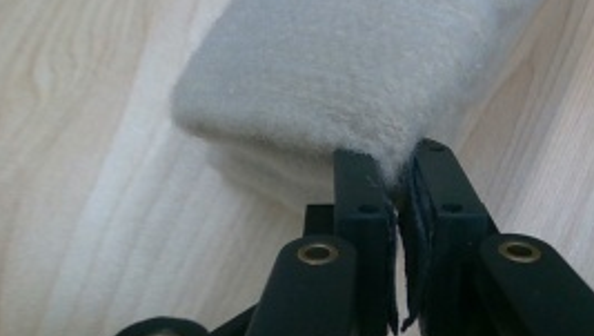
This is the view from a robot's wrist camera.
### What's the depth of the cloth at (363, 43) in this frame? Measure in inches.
5.2 inches.

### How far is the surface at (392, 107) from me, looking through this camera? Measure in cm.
11.0 centimetres.

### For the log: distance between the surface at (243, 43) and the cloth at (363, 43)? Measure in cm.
3.2 centimetres.

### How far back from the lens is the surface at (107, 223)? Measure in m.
0.172 metres.

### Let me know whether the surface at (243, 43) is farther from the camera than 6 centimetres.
Yes.

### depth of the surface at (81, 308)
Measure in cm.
16.4 centimetres.

